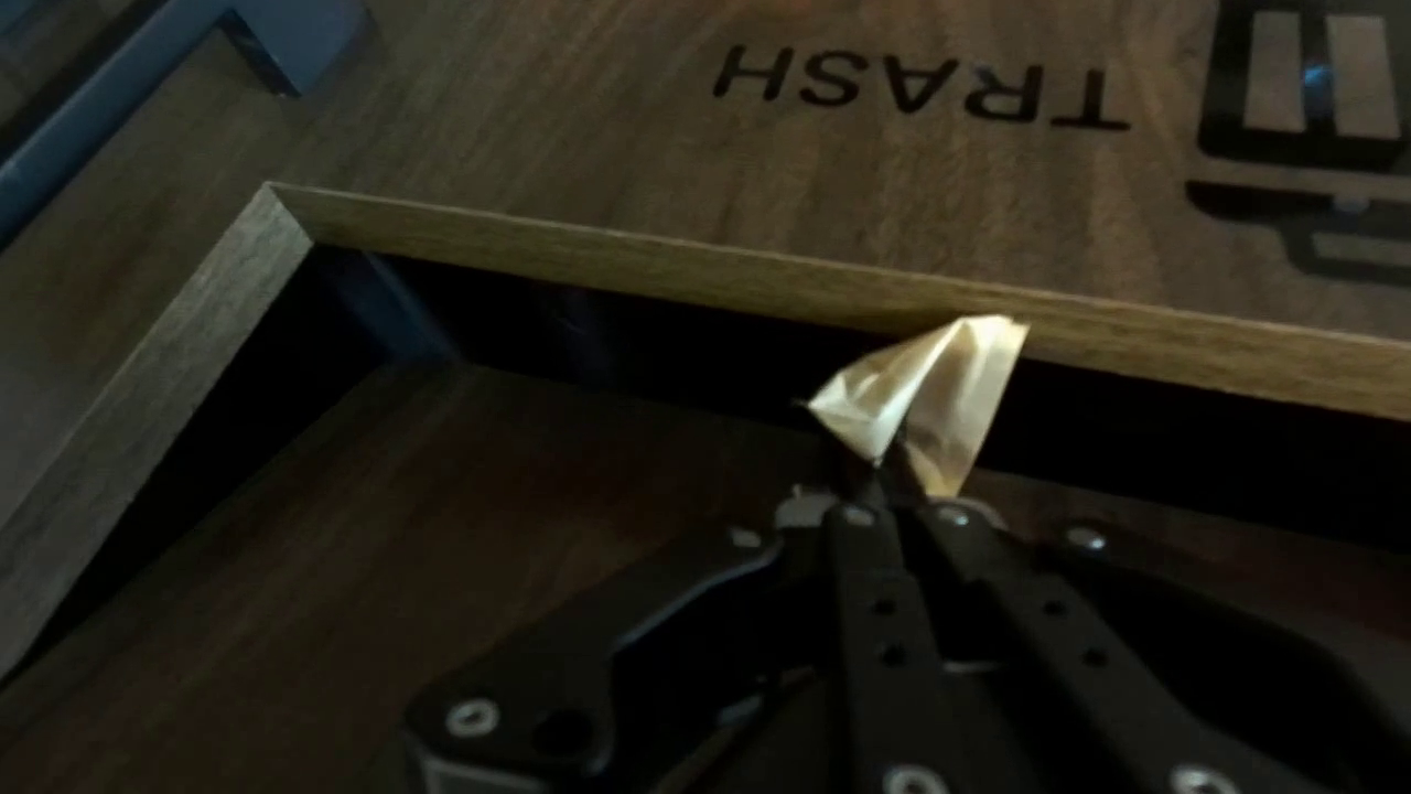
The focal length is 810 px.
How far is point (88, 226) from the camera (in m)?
0.183
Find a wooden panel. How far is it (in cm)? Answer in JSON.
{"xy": [617, 132], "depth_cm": 17.3}
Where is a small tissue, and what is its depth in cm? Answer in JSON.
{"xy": [954, 397], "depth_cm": 14.6}
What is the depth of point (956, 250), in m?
0.144
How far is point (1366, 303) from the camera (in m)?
0.127
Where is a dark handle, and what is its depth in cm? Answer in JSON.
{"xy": [106, 116], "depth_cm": 15.6}
